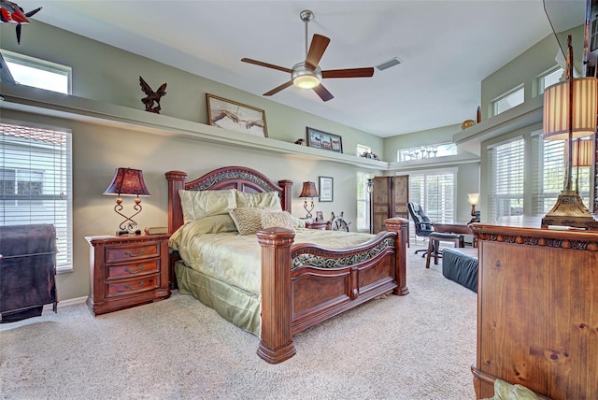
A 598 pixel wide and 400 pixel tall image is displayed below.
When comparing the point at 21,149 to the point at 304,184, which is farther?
the point at 304,184

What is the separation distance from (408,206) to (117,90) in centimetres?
530

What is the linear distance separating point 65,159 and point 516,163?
5937 millimetres

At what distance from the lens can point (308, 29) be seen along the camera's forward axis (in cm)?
294

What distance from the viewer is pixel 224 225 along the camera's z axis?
3578 millimetres

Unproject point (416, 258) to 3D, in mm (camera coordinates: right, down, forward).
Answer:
(2413, 1202, 5430)

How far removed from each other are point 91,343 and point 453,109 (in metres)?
6.79

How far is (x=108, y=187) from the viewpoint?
3.15 metres

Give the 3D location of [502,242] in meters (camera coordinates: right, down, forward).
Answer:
(0.94, 0.20, 1.22)

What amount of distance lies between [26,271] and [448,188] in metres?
7.85

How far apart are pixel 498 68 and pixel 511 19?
126 cm

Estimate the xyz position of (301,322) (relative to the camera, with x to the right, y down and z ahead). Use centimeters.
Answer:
(2, 102, 219)

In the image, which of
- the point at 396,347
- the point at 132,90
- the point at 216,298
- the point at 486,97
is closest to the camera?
the point at 396,347

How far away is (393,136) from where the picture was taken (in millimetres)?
7867

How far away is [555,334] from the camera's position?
1.09 m

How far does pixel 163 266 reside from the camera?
3.14 metres

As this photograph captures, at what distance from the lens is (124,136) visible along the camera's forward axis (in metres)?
3.36

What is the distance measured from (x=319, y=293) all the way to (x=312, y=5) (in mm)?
2743

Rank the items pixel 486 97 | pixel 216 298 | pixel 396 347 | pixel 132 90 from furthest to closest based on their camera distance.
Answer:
1. pixel 486 97
2. pixel 132 90
3. pixel 216 298
4. pixel 396 347

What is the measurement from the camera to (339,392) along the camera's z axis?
63.4 inches

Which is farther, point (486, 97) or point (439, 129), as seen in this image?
point (439, 129)

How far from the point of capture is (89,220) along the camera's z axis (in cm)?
312

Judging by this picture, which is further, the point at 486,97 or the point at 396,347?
the point at 486,97
